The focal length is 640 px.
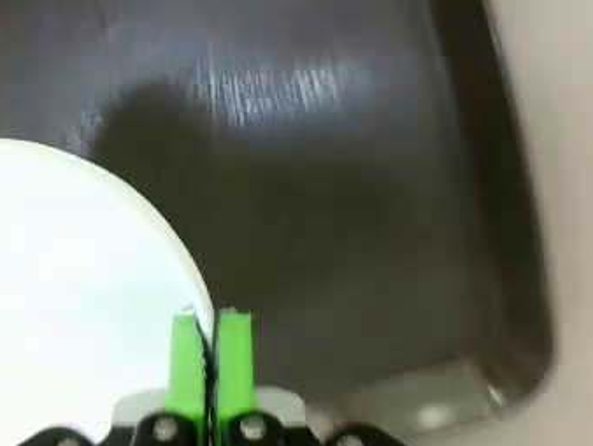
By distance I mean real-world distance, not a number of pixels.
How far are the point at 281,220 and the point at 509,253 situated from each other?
99mm

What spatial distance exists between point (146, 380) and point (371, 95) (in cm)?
14.8

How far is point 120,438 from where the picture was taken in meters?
0.10

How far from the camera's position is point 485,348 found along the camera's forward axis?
0.913ft

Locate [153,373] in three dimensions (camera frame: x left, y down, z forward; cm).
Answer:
(3.7, 4.0, 16.1)

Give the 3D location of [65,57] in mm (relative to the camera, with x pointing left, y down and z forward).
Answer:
(96, -70, 248)

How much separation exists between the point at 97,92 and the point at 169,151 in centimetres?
4.0

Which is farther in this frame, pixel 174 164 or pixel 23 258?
pixel 174 164

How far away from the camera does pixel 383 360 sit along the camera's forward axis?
0.930 ft

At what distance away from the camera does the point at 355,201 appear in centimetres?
26.5

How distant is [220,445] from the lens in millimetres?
109

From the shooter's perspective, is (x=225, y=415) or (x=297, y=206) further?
(x=297, y=206)

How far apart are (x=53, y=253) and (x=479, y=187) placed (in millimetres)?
180

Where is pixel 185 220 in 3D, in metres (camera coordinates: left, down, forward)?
(0.047, -0.001, 0.266)

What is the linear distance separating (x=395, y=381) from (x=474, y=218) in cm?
8.2

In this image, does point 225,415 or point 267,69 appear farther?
point 267,69

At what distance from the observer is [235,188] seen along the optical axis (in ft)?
0.86

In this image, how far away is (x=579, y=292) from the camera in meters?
0.28

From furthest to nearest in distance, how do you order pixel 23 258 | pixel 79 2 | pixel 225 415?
pixel 79 2
pixel 23 258
pixel 225 415

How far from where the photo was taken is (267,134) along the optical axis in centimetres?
25.7

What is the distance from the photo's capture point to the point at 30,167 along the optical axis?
5.26 inches

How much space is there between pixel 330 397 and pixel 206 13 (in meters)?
0.18

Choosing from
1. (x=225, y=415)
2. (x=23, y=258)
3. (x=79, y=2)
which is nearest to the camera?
(x=225, y=415)
